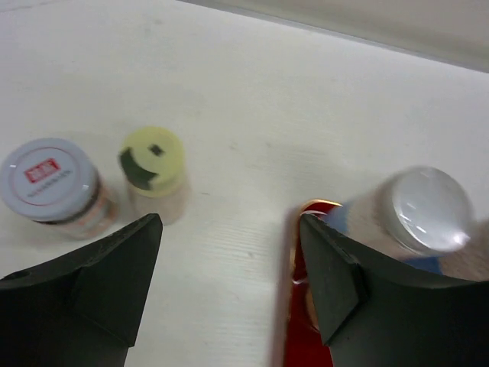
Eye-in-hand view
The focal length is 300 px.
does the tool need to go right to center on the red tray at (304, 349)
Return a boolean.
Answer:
true
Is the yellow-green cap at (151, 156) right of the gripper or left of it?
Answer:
left
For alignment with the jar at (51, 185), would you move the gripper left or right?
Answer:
left
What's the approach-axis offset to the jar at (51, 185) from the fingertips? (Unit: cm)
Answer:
5.2cm
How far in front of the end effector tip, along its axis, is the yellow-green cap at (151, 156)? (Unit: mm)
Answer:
73mm
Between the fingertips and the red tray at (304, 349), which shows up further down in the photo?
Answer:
the red tray at (304, 349)
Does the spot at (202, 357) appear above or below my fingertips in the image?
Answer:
below
